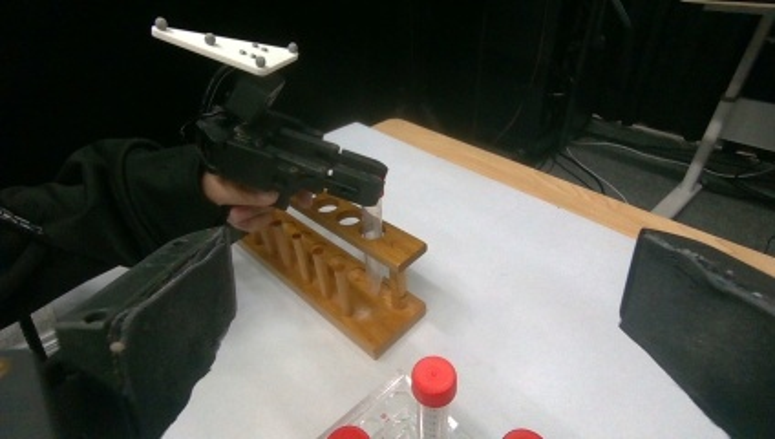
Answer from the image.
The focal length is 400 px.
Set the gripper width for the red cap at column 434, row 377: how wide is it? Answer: 2.0cm
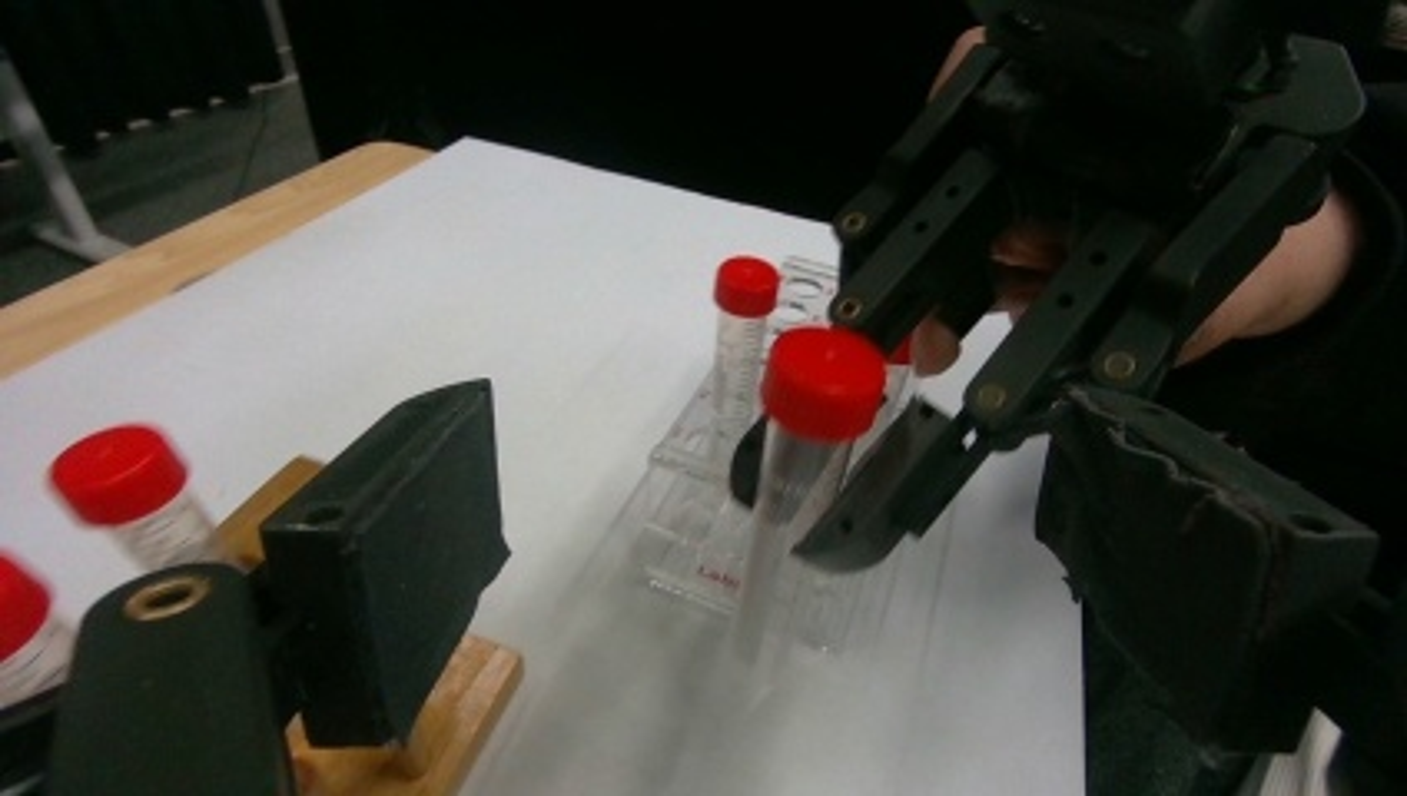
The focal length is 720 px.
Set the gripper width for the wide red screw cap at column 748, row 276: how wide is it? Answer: 2.0cm
